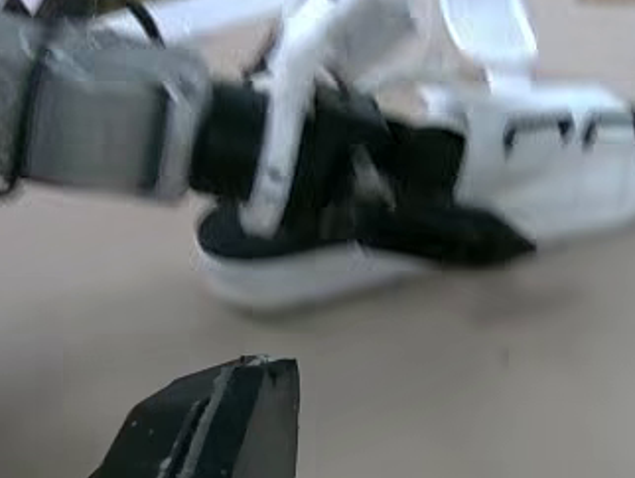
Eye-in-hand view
As far as I can tell, the surface at (365, 107) is 31.1 cm from the camera.
Measured point to point, the surface at (511, 390) and the surface at (148, 170) are 16.3 cm apart.
The actual distance between the surface at (198, 344) and the surface at (503, 382) is close to 13.6 cm.
Measured in 3D, the distance from the surface at (365, 107) to the surface at (251, 295) is 9.6 cm.
Along the camera's viewing axis, the surface at (251, 295) is 34.3 cm out.
